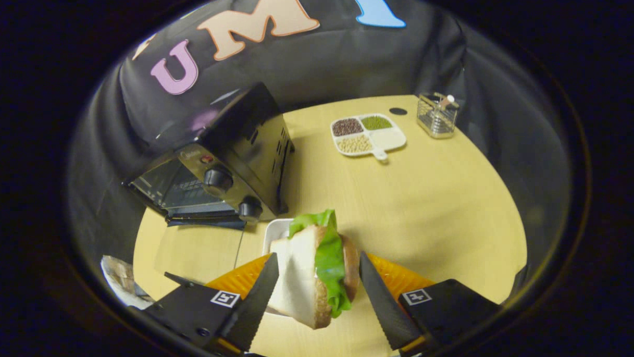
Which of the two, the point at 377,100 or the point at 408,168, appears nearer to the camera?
the point at 408,168

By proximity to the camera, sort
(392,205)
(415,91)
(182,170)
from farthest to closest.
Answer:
1. (415,91)
2. (182,170)
3. (392,205)

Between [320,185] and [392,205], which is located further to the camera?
[320,185]

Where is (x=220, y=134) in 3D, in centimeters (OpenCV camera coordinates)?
(-10.2, -5.5, 15.5)

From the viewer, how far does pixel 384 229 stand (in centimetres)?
22.1

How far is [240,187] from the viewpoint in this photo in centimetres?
19.1

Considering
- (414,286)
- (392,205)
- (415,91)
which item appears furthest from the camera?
(415,91)

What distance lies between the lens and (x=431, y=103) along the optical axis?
10.21 inches

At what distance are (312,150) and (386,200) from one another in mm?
192

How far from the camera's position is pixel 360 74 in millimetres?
434

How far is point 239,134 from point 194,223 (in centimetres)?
23.3

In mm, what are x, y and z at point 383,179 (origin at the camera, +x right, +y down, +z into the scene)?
(112, 1, 272)

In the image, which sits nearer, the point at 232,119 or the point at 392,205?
the point at 232,119

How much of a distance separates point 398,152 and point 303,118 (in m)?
0.298

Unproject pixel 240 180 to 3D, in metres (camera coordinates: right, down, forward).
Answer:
(-0.086, 0.001, 0.180)

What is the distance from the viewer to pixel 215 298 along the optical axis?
0.054 metres

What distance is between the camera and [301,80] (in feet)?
1.539

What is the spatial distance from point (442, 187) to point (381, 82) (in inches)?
17.20

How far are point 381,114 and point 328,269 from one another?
41.0cm

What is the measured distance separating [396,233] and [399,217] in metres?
0.029

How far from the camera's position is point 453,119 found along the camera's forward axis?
24.6cm

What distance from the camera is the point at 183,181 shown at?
1.126ft

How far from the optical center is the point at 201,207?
0.270 meters
